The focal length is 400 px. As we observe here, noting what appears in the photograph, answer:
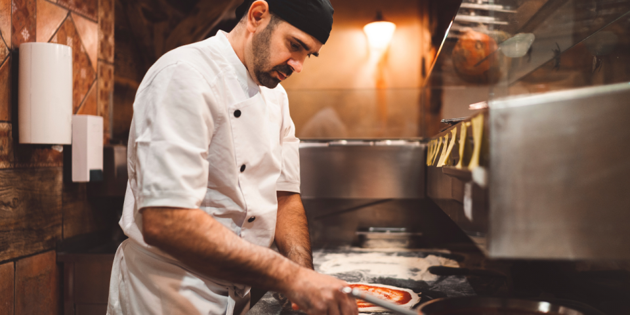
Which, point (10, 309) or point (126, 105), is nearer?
point (10, 309)

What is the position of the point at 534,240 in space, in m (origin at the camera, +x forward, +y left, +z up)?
(0.61, -0.33, -0.13)

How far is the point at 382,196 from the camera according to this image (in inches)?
83.4

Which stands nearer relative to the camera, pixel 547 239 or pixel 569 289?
pixel 547 239

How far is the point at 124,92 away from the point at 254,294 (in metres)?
1.45

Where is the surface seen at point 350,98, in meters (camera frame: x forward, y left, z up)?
(2.72, -0.24, 0.40)

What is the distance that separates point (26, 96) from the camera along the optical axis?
5.38 feet

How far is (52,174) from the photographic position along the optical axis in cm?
186

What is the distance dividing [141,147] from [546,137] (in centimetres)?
79

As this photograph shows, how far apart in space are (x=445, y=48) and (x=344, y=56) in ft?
4.69

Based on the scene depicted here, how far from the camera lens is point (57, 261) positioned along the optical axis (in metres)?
1.89

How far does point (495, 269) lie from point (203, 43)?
4.90 feet

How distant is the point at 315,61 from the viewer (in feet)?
9.07

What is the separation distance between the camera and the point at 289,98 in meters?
2.77

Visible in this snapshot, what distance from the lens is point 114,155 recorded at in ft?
6.84

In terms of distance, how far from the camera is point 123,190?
2.05 m

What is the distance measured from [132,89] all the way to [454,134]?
2.30m

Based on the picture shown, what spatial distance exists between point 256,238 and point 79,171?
1.20 m

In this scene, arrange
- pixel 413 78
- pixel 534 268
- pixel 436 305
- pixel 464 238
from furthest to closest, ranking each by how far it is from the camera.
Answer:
1. pixel 413 78
2. pixel 464 238
3. pixel 534 268
4. pixel 436 305

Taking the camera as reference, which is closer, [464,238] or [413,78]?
[464,238]

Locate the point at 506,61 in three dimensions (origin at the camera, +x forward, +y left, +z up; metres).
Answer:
(0.72, -0.34, 0.17)

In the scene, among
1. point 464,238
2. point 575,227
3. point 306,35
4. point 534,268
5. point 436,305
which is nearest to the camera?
point 575,227

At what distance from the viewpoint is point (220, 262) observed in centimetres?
88
